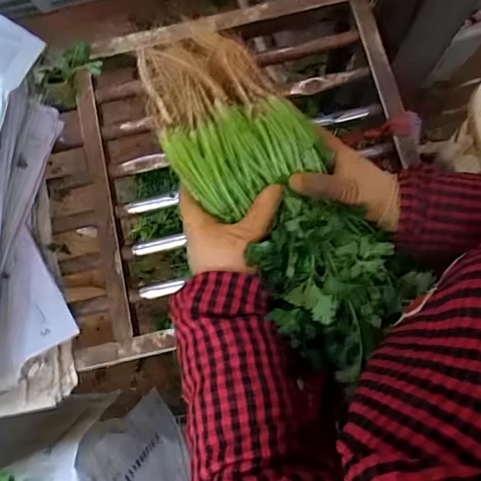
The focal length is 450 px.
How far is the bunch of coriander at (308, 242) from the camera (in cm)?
44.9
